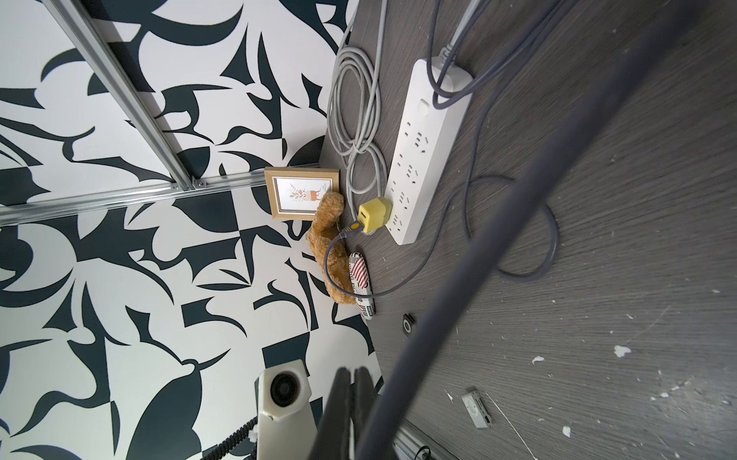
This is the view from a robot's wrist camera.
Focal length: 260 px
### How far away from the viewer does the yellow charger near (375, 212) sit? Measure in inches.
Roughly 15 in

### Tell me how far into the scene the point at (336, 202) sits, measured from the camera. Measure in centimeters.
Roughly 65 cm

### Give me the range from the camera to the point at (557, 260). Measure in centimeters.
Roughly 22 cm

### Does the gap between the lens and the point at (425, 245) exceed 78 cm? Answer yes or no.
No

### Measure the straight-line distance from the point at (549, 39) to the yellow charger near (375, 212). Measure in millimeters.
Roughly 246 mm

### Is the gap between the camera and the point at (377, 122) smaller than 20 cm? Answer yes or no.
No

